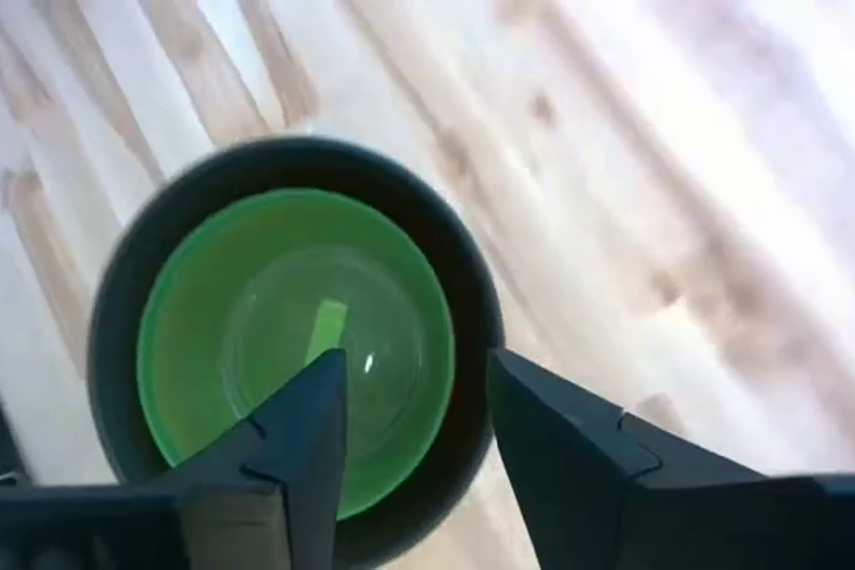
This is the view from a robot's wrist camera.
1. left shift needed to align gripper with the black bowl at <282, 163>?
yep
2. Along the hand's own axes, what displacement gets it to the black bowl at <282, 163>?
left 1.8in, up 1.2in and forward 3.7in
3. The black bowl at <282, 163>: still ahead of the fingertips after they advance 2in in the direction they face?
yep
